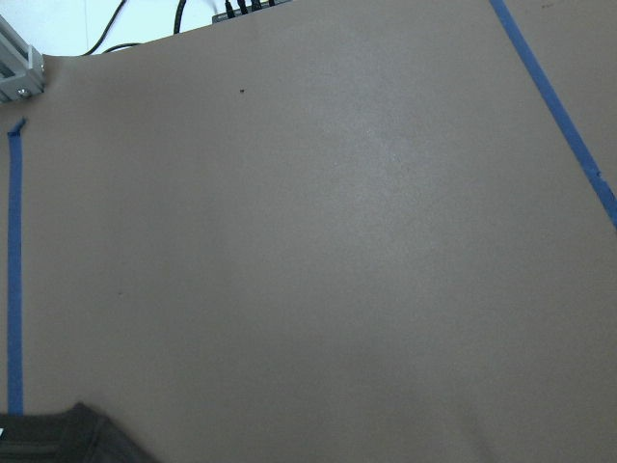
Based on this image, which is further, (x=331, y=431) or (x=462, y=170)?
(x=462, y=170)

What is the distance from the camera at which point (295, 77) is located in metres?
0.353

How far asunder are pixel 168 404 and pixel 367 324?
0.429 feet

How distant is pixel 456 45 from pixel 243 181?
0.197m

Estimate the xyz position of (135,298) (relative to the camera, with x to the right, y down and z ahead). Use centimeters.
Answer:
(-11.7, 4.6, 29.8)

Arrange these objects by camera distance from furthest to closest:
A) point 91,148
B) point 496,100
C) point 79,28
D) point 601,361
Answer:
1. point 79,28
2. point 91,148
3. point 496,100
4. point 601,361

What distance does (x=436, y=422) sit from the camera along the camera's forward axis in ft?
0.824

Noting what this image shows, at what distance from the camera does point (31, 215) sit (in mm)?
331

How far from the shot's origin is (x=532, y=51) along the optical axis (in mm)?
339

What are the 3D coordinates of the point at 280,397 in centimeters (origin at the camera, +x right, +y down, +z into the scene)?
(-1.8, 10.0, 26.5)

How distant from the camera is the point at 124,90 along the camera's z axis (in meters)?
0.367

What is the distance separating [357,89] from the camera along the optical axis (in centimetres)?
34.3

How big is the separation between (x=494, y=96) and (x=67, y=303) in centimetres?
33.5

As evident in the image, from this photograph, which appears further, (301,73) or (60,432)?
(301,73)

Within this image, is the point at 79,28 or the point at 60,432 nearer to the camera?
the point at 60,432

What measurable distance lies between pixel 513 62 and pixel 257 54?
0.654ft

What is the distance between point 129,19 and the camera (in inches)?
21.46

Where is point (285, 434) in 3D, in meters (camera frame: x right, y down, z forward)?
(-0.014, 0.118, 0.257)

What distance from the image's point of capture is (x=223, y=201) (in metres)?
0.319

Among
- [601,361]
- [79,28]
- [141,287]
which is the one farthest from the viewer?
[79,28]

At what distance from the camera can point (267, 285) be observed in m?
0.292

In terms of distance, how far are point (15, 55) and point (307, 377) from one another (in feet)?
1.043

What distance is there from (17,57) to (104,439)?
283 mm
